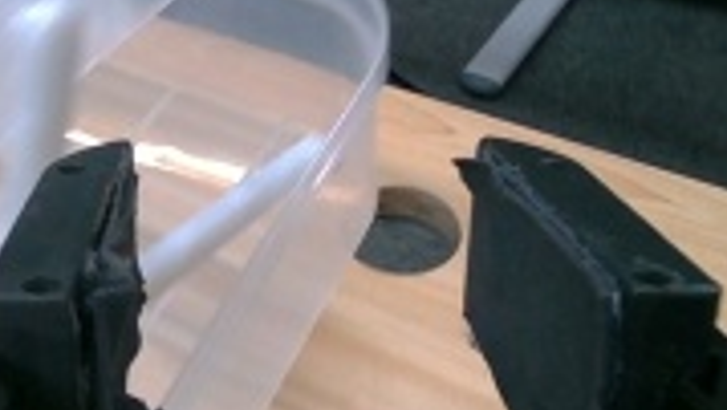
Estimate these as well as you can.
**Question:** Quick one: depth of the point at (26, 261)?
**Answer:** 7.4 cm

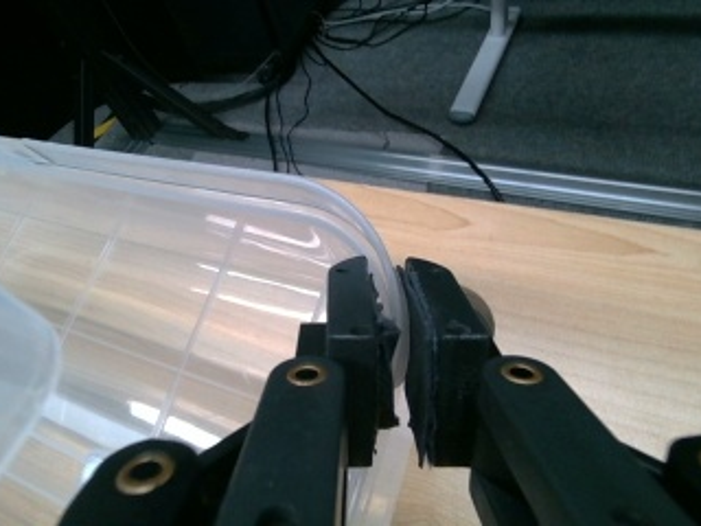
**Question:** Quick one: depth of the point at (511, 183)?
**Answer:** 112.6 cm

